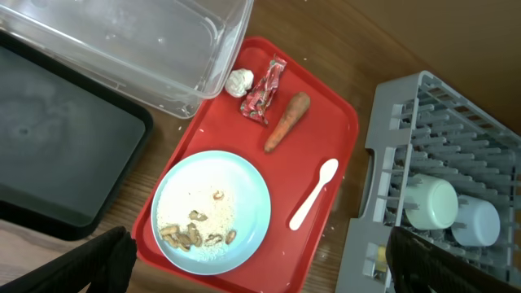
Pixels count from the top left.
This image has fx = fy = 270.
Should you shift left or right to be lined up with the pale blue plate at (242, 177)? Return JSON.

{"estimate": "left"}

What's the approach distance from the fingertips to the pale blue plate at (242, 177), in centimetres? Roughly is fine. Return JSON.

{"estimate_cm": 30}

